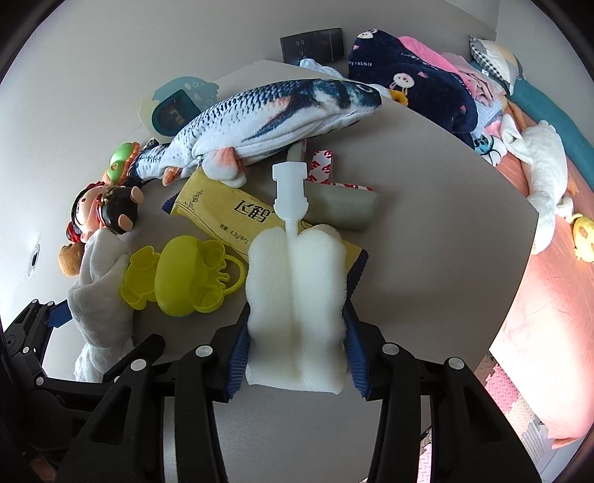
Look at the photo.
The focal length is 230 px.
**So how far away from us is pixel <272, 431> in this picture (cm)? Answer in JSON.**
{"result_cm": 10.0}

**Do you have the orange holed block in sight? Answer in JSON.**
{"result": false}

**Compare the depth of pixel <122, 291> and the grey table at <427, 230>; which is closer to the camera? Answer in JSON.**
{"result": "pixel <122, 291>"}

